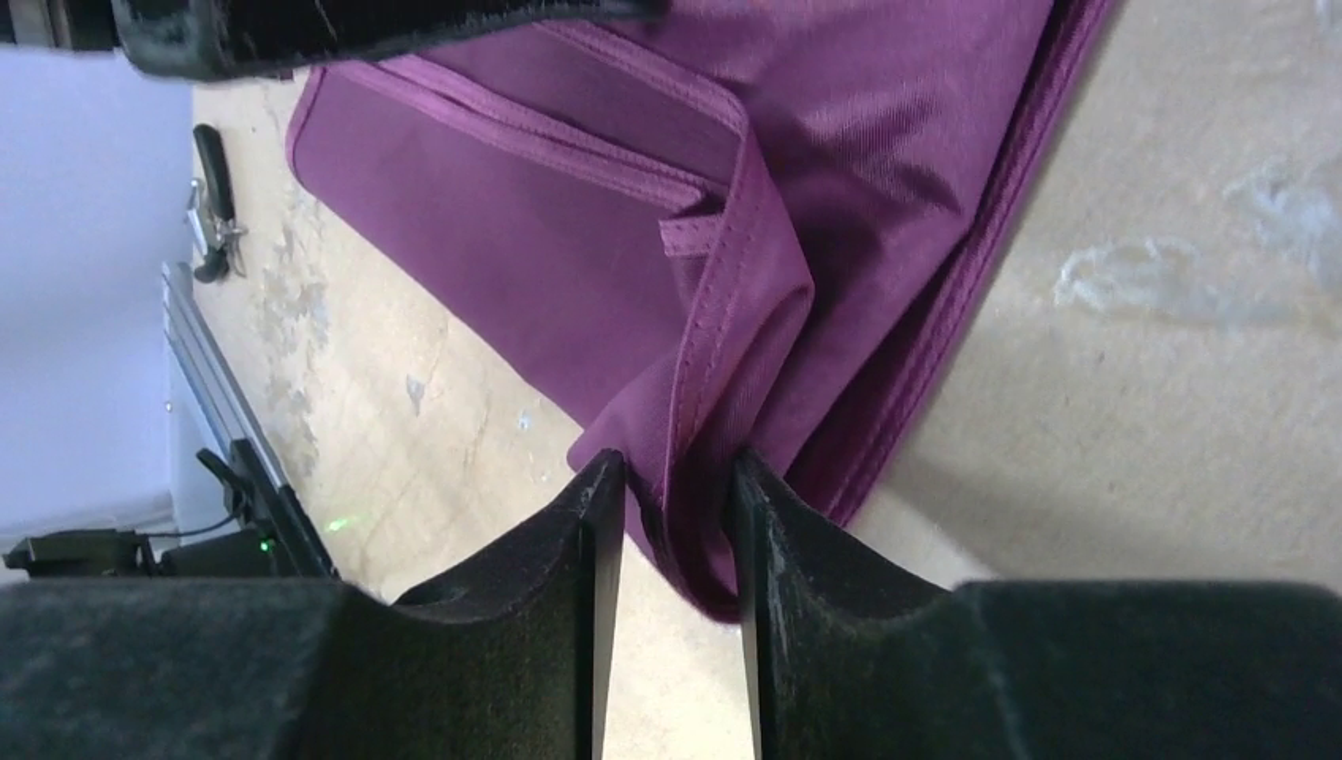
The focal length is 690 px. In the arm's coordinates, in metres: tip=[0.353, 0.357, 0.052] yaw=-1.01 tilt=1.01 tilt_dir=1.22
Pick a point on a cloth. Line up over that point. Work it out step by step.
Cloth: at (697, 197)
Going straight down, the gripper lands at: (676, 461)
Gap right in the image ≈ -0.022 m (as if seen from straight overhead; perspective puts the point's pixel right of the landing spot)
Gap up in the image ≈ 0.060 m
Image right, in the arm's axes = (cos(yaw), sin(yaw)) = (cos(-1.01), sin(-1.01)) = (0.532, -0.847)
Image up, in the arm's axes = (-sin(yaw), cos(yaw)) = (0.847, 0.532)
Move = gap right × image right + gap up × image up = -0.022 × (0.532, -0.847) + 0.060 × (0.847, 0.532) = (0.039, 0.051) m
Target = tip + move = (0.353, 0.357) + (0.039, 0.051) = (0.392, 0.408) m
Distance to move = √(0.039² + 0.051²) = 0.064 m
Lined up already (within 0.02 m)? 0.064 ≥ 0.02, so no
